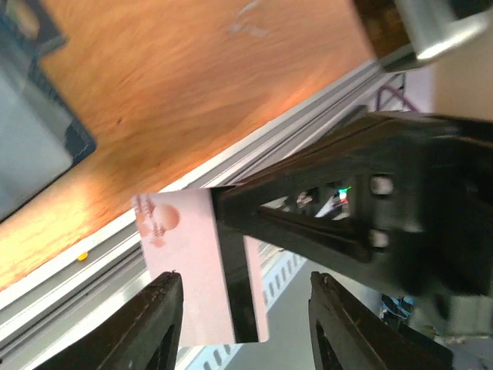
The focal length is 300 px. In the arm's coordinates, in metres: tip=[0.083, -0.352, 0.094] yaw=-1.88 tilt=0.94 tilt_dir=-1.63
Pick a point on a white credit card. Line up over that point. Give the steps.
White credit card: at (216, 260)
Spot straight below the gripper: (98, 221)
Error right in the image ≈ 0.025 m
Error up in the image ≈ -0.012 m
Image right, in the arm's axes = (cos(yaw), sin(yaw)) = (cos(-1.88), sin(-1.88)) = (-0.304, -0.953)
Image up, in the arm's axes = (-sin(yaw), cos(yaw)) = (0.953, -0.304)
Move = error right * image right + error up * image up = 0.025 * (-0.304, -0.953) + (-0.012) * (0.953, -0.304) = (-0.019, -0.020) m
New position = tip + move = (0.083, -0.352) + (-0.019, -0.020) = (0.064, -0.372) m
Length of the move = sqrt((-0.019)^2 + (-0.020)^2) = 0.028 m
Lined up already (within 0.02 m)? 0.028 >= 0.02, so no
